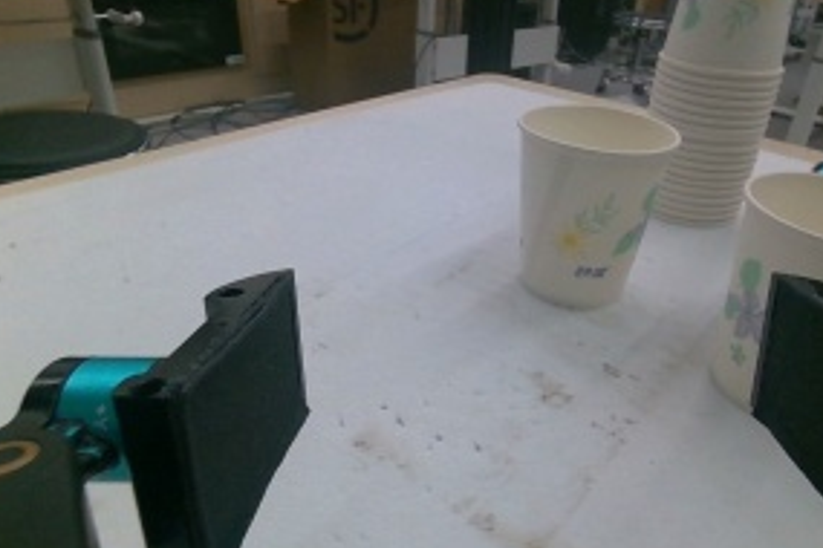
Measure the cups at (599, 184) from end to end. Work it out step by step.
True size ≈ 10.0 cm
Edge pixels: (599, 105), (599, 307)
Size in pixels = 307 - 105 = 202 px
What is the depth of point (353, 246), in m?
0.338
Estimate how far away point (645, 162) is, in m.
0.256
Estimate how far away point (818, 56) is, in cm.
221.4
